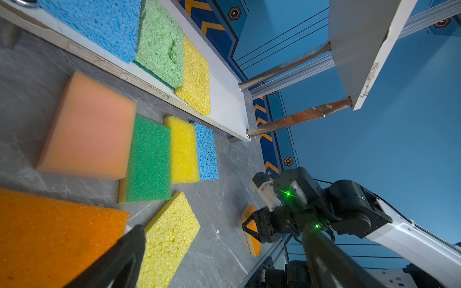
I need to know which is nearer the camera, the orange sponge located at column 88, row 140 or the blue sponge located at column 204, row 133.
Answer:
orange sponge
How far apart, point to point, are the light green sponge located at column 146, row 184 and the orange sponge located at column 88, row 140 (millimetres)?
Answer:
86
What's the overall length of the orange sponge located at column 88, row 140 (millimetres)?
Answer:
100
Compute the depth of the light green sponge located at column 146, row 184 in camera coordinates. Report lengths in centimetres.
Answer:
22.4
